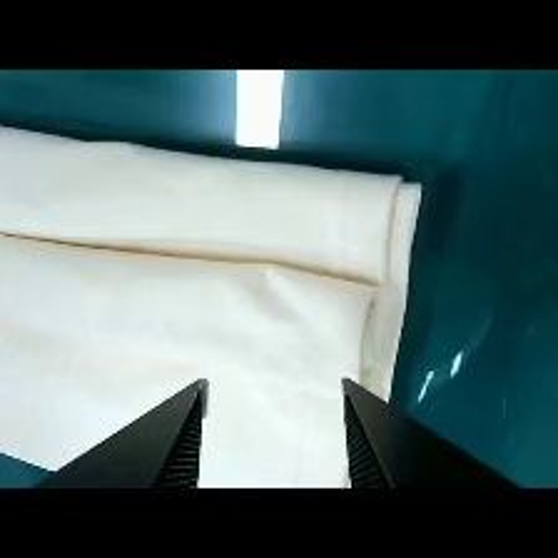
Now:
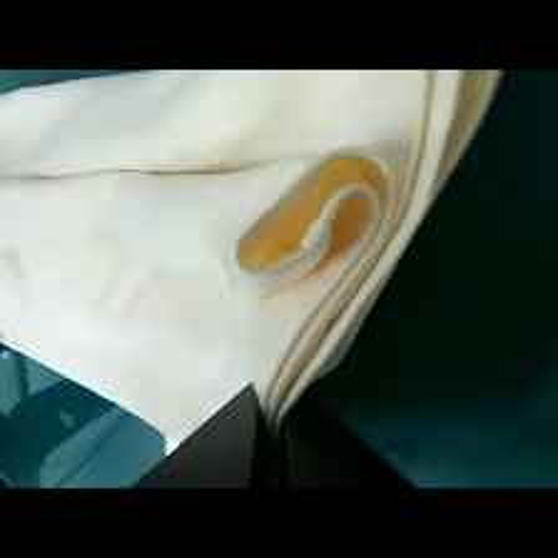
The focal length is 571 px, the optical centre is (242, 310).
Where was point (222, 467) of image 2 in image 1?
on the gripper
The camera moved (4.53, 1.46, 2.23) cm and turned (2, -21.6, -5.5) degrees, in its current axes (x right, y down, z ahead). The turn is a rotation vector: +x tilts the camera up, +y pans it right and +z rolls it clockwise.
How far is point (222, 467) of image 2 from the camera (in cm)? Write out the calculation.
In image 1: it moves with the camera, so can't triangulate
Depth: about 11.1 cm
